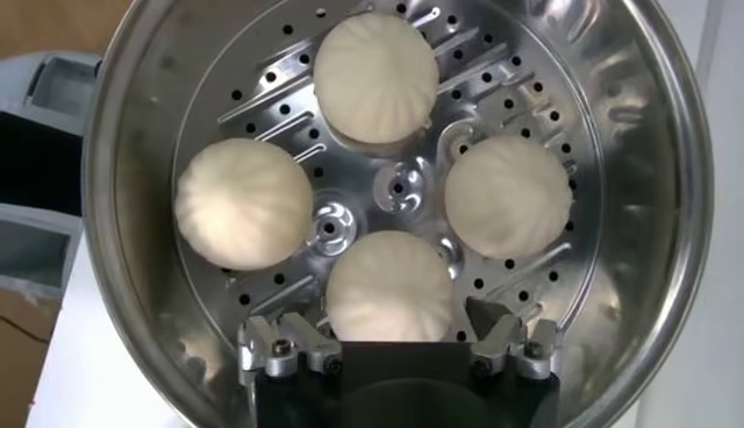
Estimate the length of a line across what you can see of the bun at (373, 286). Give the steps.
True size ≈ 7.7 cm
Edges: (327, 286), (452, 286)
Size in the image = 452 - 327 = 125 px
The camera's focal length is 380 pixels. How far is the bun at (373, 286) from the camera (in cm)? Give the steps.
Distance = focal length · true size / size in the image = 380 · 7.7 / 125 = 23.4 cm
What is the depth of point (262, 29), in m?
0.244
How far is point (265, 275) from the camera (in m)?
0.237
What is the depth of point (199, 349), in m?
0.222
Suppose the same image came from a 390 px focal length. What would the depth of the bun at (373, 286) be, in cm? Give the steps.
Distance = focal length · true size / size in the image = 390 · 7.7 / 125 = 24.0 cm
